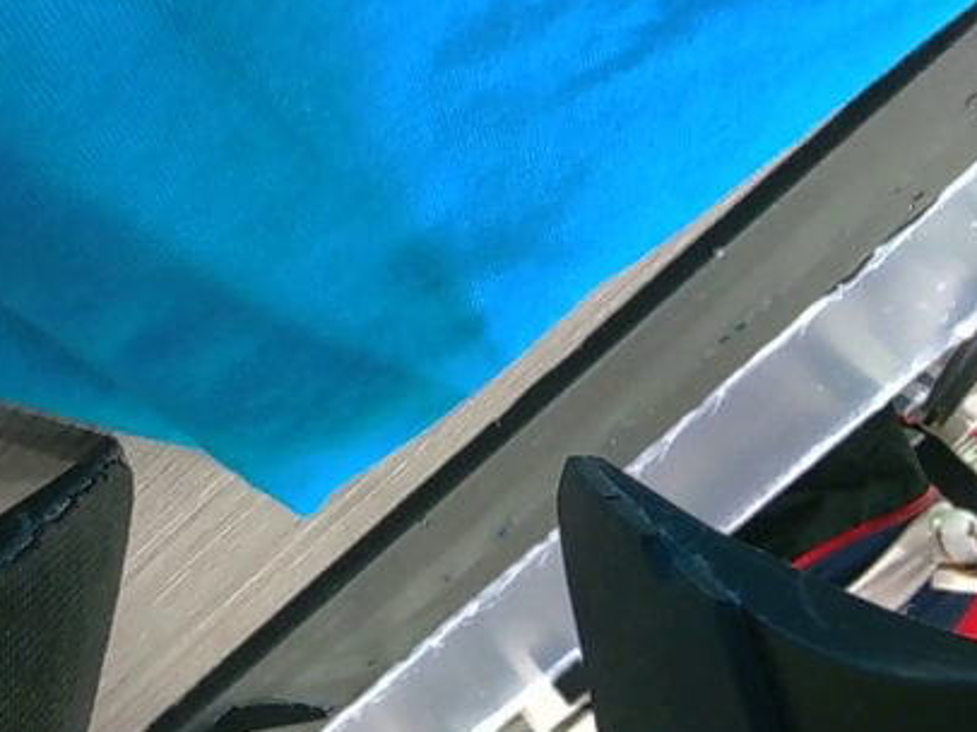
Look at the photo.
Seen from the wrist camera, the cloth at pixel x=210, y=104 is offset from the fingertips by 0.5 inches to the left.
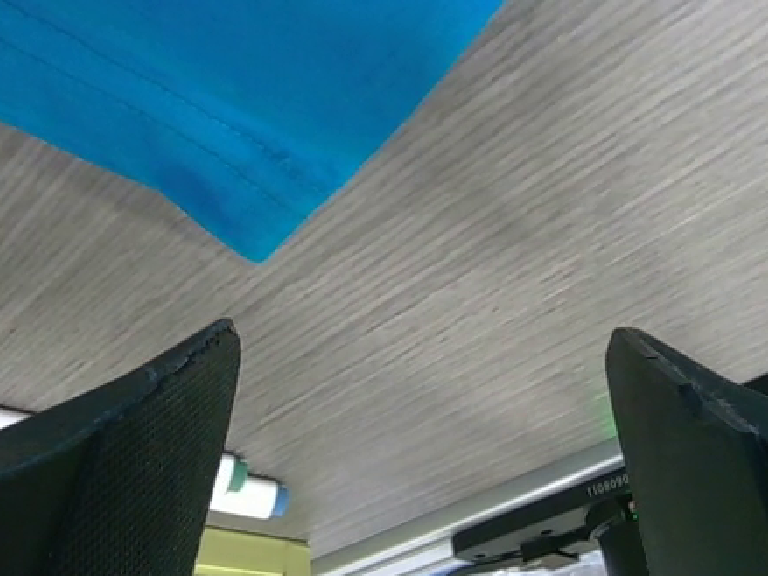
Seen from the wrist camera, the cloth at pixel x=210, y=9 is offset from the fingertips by 1.3 inches to the left.
